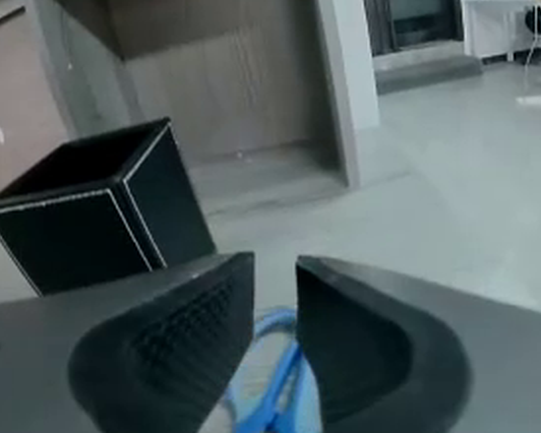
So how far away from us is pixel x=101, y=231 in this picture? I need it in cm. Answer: 13.1 centimetres
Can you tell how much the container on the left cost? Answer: No, its price can't be told from the photo.
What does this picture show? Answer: It shows my dark gripper jaws in front of a blue scissors-like object, with a black open-topped box to the left and a pale room beyond.
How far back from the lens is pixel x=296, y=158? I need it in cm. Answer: 35.7 centimetres
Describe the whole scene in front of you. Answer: My two dark gripper jaws fill the bottom of the view, with a blue object that looks like scissors between them. A black open-topped box with light stitching-like lines along its edges stands on the left, in front of a greyish-brown recess with a pale frame. A pale, shiny surface stretches away to the right, with a dark doorway or window-like area at the top.
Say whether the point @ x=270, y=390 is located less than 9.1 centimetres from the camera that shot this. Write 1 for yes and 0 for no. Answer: 0
